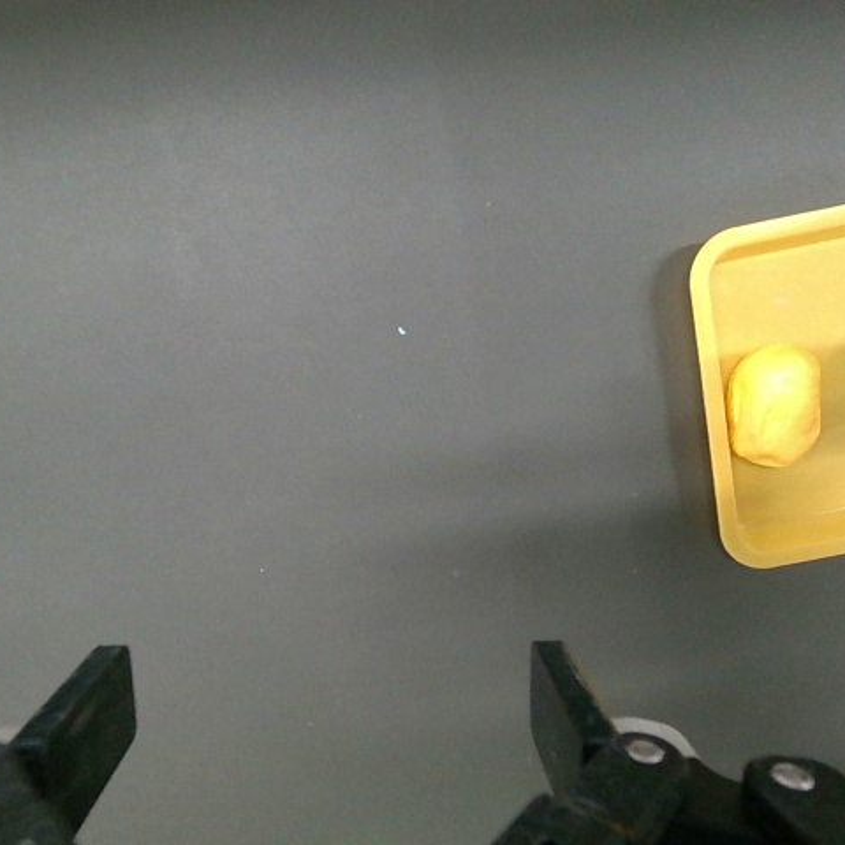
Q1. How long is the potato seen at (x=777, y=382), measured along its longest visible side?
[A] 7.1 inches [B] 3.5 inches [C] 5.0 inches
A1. B

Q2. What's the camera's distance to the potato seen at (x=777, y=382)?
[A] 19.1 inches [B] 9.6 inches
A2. A

